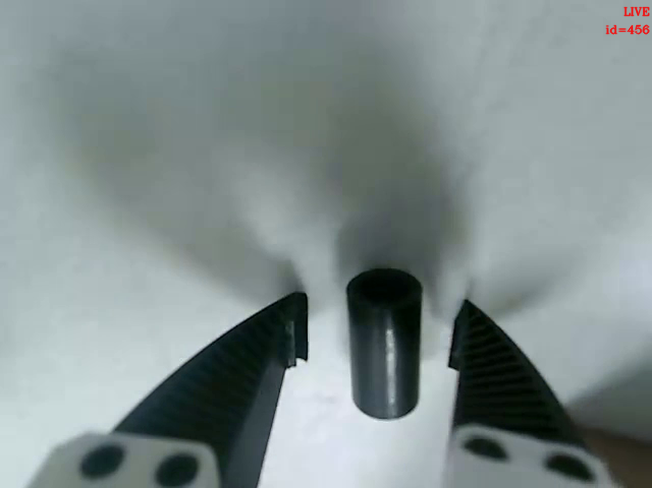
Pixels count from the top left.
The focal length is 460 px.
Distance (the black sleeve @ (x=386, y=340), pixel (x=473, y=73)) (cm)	6.1
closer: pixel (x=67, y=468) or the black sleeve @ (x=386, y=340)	pixel (x=67, y=468)
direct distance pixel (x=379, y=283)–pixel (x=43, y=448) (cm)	12.1
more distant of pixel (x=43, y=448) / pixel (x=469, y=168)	pixel (x=43, y=448)
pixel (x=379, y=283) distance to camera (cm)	11.1
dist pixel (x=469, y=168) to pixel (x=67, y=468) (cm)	9.4
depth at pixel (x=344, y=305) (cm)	12.1
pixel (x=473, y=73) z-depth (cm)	9.3
